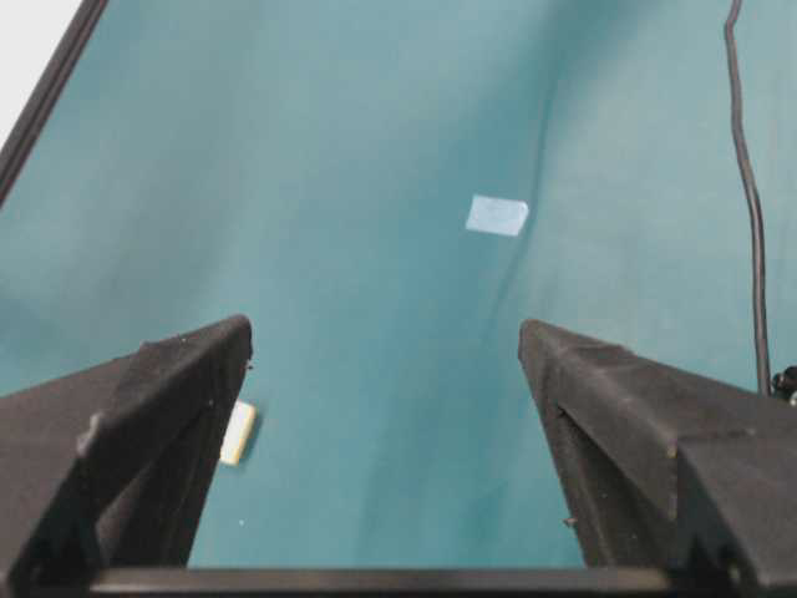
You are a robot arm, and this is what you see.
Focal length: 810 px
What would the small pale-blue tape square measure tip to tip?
about 1.1 inches

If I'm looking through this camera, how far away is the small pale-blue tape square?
about 15.0 inches

